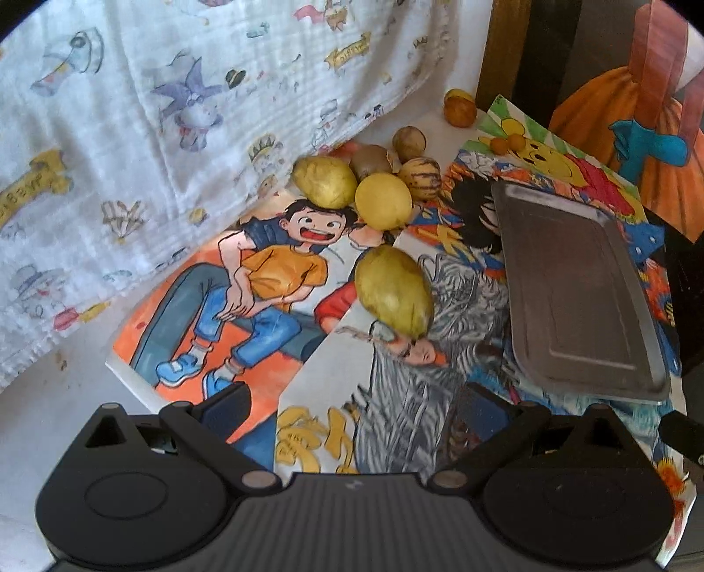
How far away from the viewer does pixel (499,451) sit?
6.7 centimetres.
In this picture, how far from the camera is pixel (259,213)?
31.9 centimetres.
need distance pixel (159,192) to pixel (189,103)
6.4 centimetres.
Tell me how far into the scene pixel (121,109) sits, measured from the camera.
12.5 centimetres.
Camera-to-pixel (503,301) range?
28.0 centimetres.
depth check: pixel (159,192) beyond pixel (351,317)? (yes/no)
No.
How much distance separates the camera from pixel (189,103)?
16.3 centimetres.
